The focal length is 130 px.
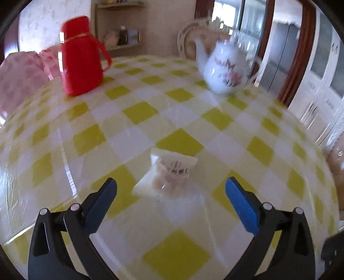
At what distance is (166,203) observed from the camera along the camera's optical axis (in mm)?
144

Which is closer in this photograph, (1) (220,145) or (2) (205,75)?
(1) (220,145)

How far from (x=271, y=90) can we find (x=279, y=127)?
7.859 ft

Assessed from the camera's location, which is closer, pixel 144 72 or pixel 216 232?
pixel 216 232

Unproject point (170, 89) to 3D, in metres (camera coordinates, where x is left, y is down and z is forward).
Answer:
(0.003, -0.133, 0.322)

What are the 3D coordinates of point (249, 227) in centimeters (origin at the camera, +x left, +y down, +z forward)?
(-5.0, 5.4, 6.1)

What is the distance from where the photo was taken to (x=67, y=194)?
128mm

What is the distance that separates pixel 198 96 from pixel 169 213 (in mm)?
269

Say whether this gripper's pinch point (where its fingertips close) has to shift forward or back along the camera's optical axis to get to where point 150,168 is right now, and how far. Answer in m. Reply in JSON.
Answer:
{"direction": "forward", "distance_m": 0.037}

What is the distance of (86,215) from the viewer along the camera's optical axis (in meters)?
0.06

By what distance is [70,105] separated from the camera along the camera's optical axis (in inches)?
10.27

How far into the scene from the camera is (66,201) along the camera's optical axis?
0.12m

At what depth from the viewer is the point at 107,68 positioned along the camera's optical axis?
0.30 meters

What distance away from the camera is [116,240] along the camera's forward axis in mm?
106

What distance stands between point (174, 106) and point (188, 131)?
7.8 cm

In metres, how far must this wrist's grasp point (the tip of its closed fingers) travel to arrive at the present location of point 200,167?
0.06

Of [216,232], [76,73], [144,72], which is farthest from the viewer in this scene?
[144,72]

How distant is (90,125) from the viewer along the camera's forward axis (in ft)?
0.72

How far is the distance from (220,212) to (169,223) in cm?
6.3

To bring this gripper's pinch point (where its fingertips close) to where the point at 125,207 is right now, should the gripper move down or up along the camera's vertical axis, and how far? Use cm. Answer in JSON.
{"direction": "down", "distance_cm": 4.2}

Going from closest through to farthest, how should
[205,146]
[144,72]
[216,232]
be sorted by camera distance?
[216,232] < [205,146] < [144,72]

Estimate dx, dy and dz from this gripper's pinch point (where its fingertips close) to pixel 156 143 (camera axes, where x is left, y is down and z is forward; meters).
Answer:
(0.024, -0.032, 0.073)

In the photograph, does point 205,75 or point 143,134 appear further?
point 205,75

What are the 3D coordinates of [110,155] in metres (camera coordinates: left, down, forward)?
(0.090, 0.019, 0.181)

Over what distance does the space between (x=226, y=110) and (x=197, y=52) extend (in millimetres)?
188

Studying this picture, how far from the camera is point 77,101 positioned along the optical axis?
274mm

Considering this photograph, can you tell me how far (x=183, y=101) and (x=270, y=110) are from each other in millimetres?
283
